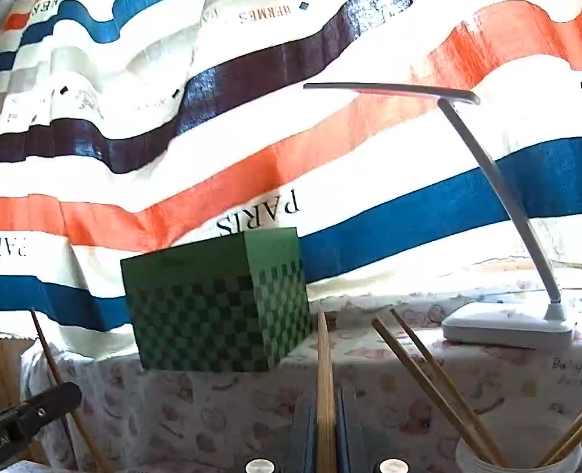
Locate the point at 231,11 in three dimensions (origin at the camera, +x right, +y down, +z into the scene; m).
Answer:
(-0.080, -0.290, 0.384)

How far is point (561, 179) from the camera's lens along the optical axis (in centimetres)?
23.0

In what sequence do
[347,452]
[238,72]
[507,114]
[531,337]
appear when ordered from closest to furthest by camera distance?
[347,452], [531,337], [507,114], [238,72]

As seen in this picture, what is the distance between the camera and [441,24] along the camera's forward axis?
1.008 feet

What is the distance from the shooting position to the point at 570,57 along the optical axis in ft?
0.826

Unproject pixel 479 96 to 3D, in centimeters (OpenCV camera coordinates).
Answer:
(18.0, -14.8, 30.1)

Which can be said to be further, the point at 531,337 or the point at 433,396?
the point at 531,337

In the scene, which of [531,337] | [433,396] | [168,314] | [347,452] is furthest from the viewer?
[168,314]

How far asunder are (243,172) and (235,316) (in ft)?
0.688

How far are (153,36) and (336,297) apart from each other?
0.471 meters

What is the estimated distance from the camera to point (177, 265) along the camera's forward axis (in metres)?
0.344

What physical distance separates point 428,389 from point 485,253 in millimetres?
204

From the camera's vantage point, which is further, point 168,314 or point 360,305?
point 360,305

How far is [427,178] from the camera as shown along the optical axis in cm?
37.9

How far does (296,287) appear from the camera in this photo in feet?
1.324

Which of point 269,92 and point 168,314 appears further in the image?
point 269,92

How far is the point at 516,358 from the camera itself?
9.70 inches

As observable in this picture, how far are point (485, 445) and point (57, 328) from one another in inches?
22.62

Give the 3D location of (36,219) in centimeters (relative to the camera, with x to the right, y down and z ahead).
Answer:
(-41.9, -5.0, 48.3)

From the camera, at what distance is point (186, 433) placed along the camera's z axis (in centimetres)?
38.1

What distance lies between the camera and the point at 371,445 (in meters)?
0.075

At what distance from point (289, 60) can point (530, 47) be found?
0.999 feet

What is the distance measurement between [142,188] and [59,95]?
9.42 inches
